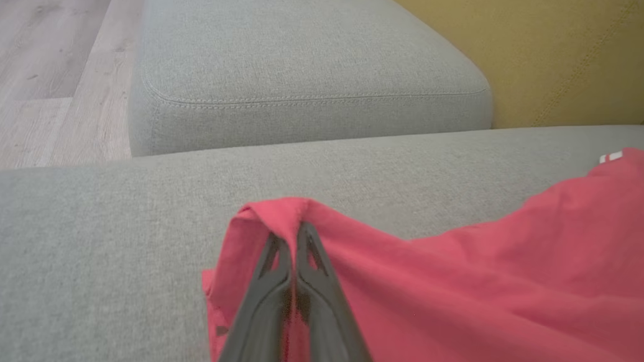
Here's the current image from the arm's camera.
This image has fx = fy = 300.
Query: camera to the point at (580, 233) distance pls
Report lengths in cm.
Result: 18.5
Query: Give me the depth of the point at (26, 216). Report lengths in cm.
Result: 16.6
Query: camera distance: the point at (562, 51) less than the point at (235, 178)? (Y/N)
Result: N
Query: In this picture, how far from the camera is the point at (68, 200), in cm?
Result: 18.0
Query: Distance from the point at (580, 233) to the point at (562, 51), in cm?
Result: 41.8
